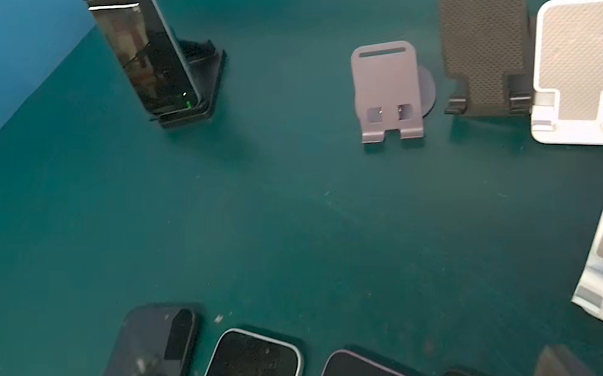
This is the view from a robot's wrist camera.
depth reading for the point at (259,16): 570 mm
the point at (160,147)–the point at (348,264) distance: 276 mm
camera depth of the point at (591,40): 262 mm
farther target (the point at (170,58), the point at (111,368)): the point at (170,58)
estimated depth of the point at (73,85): 643 mm
